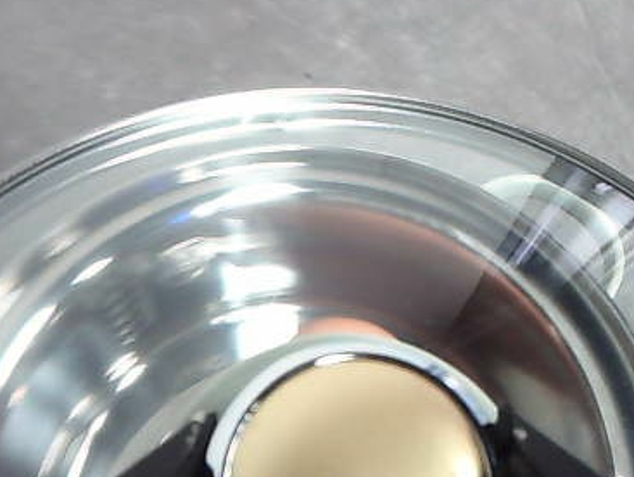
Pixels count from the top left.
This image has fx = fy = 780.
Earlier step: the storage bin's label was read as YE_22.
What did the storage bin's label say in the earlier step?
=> YE_22
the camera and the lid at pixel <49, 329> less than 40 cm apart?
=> Yes.
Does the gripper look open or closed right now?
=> It looks partly open, with a dark fingertip on each side of the round gold part.
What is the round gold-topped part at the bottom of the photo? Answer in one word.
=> Knob
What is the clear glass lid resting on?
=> A shiny metal pot
